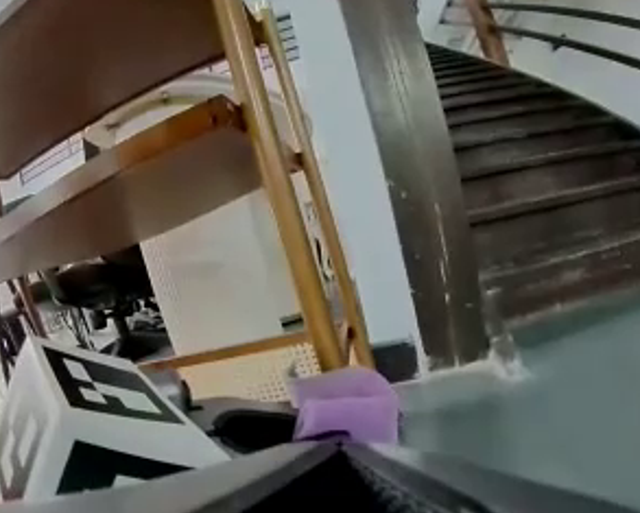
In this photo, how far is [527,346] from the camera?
0.596 metres

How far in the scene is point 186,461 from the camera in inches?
4.02

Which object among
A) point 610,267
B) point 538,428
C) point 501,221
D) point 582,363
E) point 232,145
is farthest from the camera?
point 501,221

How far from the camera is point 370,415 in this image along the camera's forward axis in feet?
0.700

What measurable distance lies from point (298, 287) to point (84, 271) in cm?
99.1

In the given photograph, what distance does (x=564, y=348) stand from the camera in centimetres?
53.6

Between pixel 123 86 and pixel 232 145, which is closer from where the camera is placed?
pixel 232 145

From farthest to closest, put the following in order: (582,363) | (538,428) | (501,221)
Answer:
(501,221) → (582,363) → (538,428)

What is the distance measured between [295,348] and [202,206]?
26.0 centimetres

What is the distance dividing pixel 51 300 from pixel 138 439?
1.135 meters

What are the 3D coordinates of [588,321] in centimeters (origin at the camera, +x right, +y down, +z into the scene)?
(59.2, 13.7, 59.1)

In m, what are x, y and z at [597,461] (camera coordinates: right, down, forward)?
(0.335, 0.245, 0.279)

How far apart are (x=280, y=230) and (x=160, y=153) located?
0.328 ft

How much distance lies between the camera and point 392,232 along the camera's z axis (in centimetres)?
60.9

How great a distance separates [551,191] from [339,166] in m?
0.940

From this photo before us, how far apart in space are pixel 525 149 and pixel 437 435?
1.261 m

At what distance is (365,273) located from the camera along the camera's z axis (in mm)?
636

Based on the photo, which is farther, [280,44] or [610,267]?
[610,267]

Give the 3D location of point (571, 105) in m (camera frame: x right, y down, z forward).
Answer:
(1.266, -0.799, 1.364)

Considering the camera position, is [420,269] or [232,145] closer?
[232,145]

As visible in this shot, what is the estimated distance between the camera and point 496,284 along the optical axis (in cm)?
69.3

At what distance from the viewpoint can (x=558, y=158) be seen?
1.044 metres

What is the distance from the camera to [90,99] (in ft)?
1.404
